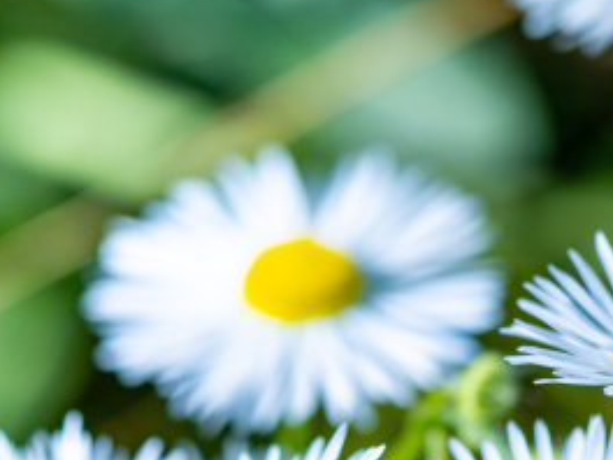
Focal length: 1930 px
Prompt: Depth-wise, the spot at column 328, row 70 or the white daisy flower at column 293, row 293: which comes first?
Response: The white daisy flower at column 293, row 293.

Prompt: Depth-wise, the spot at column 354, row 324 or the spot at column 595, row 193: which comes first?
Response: The spot at column 354, row 324.

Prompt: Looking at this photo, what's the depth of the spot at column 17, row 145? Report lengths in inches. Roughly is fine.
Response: 6 in.

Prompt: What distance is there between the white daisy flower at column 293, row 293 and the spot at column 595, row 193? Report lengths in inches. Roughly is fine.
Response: 2 in.

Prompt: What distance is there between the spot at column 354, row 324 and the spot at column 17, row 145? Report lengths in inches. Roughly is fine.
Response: 2 in.

